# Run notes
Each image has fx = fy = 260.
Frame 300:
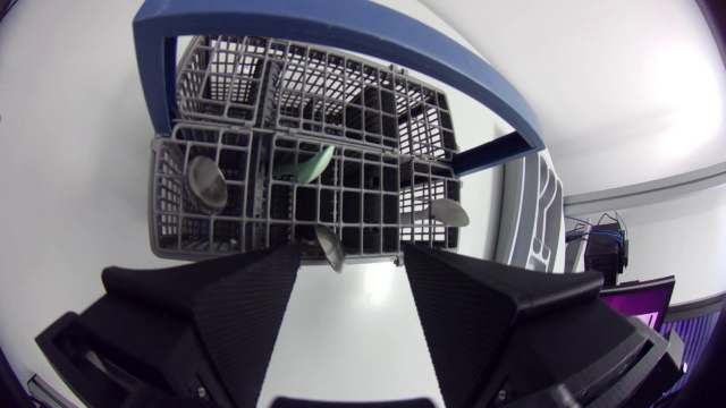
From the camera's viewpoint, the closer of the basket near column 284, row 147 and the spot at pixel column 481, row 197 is the basket near column 284, row 147.
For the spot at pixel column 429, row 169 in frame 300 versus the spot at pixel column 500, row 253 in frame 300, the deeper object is the spot at pixel column 500, row 253 in frame 300.
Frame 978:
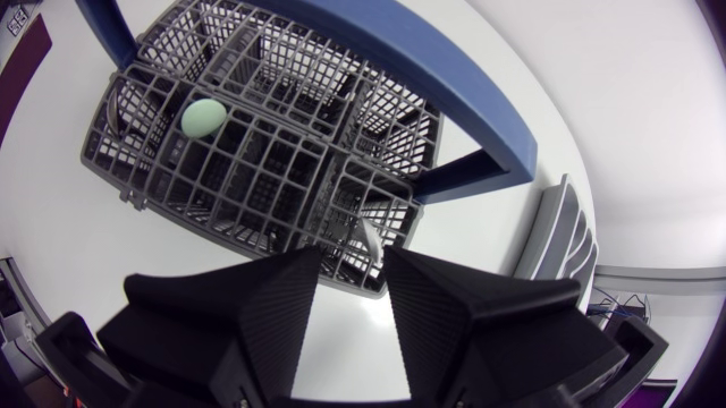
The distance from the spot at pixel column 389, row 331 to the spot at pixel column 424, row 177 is 215 mm.
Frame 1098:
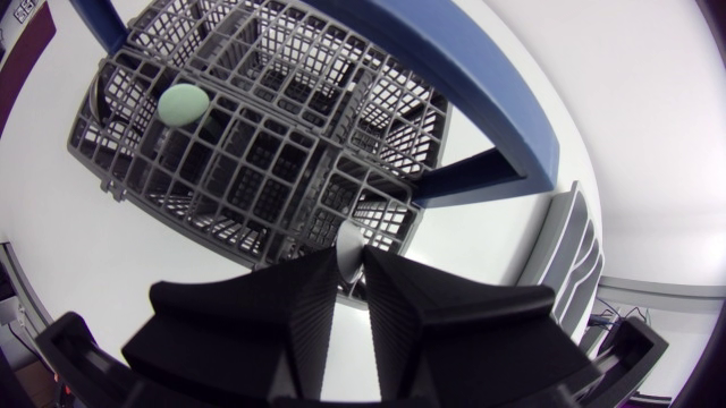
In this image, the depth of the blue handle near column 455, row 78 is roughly 41 mm.
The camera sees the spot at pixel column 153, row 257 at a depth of 192 mm.
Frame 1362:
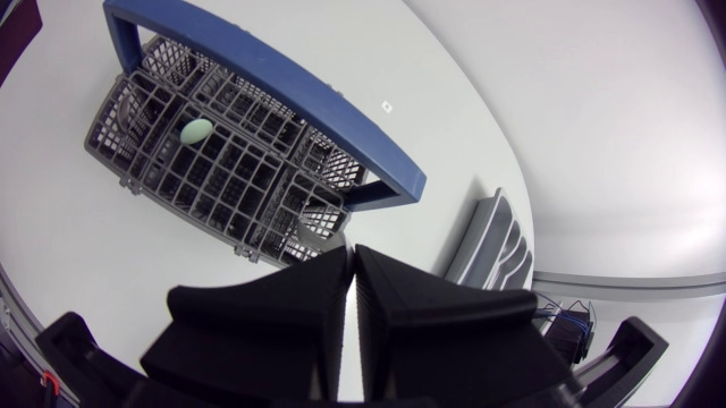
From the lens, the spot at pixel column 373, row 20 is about 404 mm away.
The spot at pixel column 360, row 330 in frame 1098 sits 246 mm from the camera.
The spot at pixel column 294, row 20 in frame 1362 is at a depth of 327 mm.
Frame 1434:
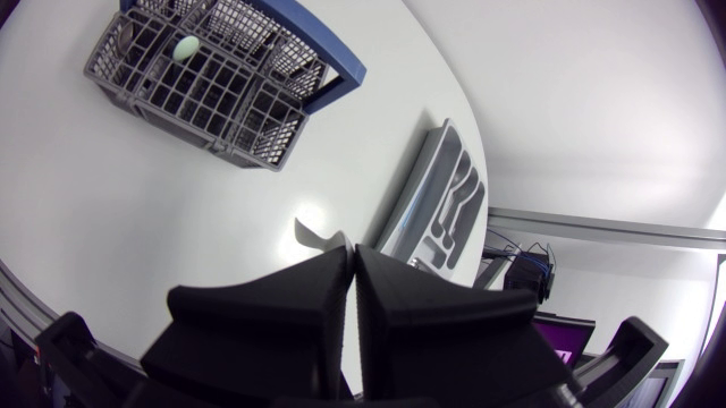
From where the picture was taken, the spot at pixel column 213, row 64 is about 185 mm away.
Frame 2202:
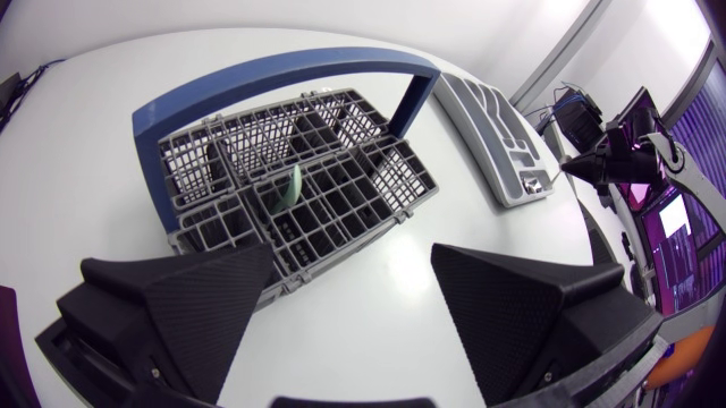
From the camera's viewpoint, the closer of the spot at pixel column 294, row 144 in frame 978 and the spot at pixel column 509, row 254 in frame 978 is the spot at pixel column 294, row 144 in frame 978.
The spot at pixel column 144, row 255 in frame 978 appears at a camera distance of 195 mm.
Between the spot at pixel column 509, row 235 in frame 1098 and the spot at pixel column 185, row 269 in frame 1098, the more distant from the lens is the spot at pixel column 509, row 235 in frame 1098.
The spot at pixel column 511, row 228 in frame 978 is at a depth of 345 mm.
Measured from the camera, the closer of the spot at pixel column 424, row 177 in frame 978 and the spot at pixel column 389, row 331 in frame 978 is the spot at pixel column 424, row 177 in frame 978.
